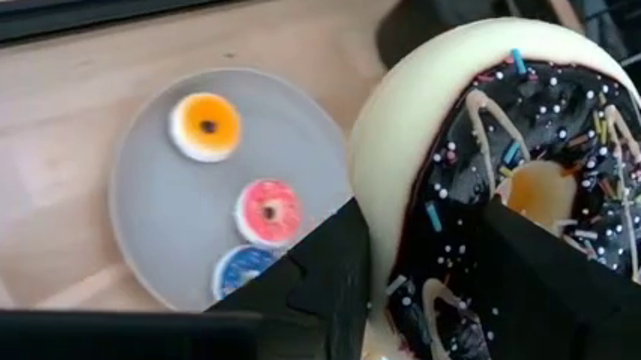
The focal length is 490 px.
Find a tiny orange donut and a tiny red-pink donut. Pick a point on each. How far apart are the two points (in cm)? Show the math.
Tiny orange donut: at (204, 117), depth ≈ 33.2 cm
Tiny red-pink donut: at (269, 207), depth ≈ 34.0 cm
Difference across the image ≈ 7.6 cm
Depth difference = 34.0 − 33.2 = 0.8 cm
Total distance = √(difference across the image² + depth difference²) = √(7.6² + 0.8²) = 7.6 cm
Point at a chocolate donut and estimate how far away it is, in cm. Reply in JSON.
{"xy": [502, 119], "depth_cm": 9.7}
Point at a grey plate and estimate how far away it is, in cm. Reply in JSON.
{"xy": [174, 192], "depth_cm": 32.1}
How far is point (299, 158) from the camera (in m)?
0.388
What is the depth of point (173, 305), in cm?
28.4
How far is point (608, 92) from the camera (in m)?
0.107
